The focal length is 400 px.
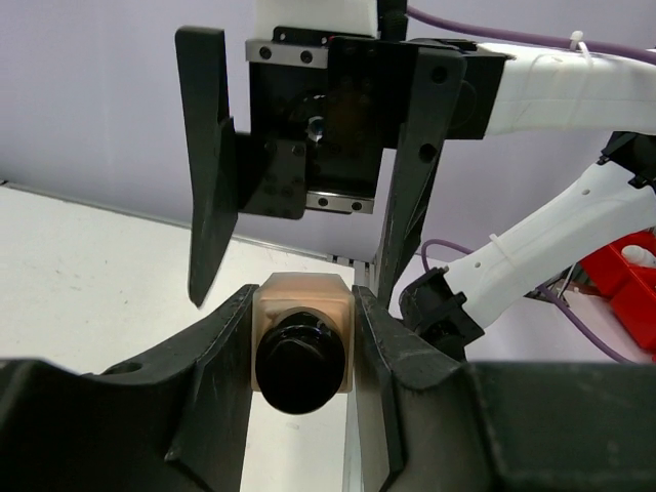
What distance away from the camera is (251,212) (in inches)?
9.43

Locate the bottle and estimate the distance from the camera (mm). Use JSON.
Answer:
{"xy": [302, 309], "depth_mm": 123}

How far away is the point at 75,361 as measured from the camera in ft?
1.429

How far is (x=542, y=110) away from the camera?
295mm

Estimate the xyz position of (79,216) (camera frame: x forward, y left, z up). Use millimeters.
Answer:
(647, 390, 54)

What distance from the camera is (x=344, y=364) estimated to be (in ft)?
0.387

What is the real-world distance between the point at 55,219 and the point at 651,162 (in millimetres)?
761

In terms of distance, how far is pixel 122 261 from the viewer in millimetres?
583

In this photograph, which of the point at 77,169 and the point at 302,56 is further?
the point at 77,169

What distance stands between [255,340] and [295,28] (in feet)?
0.485

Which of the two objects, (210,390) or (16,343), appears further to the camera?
(16,343)

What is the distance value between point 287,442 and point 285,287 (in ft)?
1.103

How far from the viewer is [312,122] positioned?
21.1 cm

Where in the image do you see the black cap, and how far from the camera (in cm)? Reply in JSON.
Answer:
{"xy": [298, 370], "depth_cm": 11.1}

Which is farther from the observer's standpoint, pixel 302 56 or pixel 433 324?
pixel 433 324

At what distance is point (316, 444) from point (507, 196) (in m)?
0.498

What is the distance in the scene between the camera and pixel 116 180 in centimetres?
71.4

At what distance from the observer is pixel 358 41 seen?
18.0 cm

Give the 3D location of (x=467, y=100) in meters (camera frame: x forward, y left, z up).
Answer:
(0.267, -0.099, 0.100)
